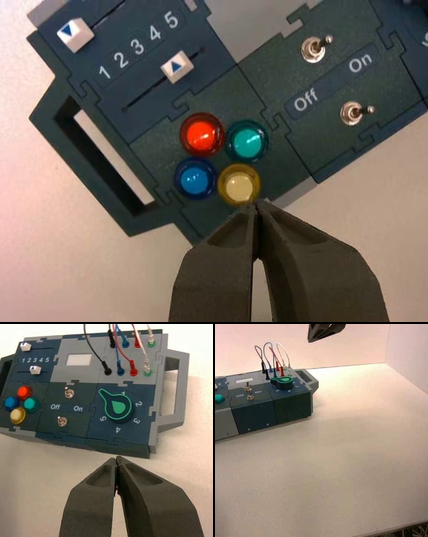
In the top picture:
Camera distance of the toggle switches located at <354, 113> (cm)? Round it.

20 cm or so.

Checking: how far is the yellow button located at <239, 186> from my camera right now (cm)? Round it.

It's roughly 21 cm from the lens.

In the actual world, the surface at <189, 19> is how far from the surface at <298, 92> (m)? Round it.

I get 0.09 m.

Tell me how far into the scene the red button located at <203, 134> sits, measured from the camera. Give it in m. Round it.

I'd say 0.20 m.

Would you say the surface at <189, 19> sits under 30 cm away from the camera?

yes

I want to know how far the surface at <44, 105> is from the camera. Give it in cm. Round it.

Roughly 21 cm.

